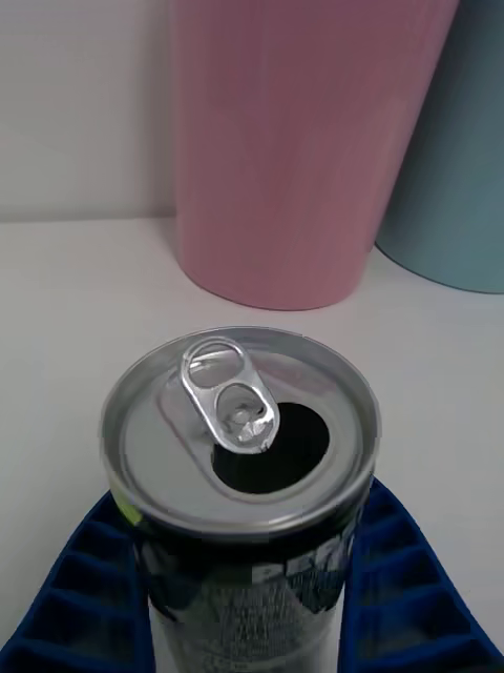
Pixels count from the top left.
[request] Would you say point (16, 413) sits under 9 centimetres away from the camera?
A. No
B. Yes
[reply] A
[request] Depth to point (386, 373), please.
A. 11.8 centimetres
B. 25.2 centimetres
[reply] B
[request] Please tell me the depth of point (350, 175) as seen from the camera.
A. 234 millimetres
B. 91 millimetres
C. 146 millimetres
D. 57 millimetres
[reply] A
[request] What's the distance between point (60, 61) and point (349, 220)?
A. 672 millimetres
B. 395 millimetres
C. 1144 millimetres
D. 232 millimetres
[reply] D
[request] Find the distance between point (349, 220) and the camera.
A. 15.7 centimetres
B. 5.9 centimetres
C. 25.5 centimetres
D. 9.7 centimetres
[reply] C
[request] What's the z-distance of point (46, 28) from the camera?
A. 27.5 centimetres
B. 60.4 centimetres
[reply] A
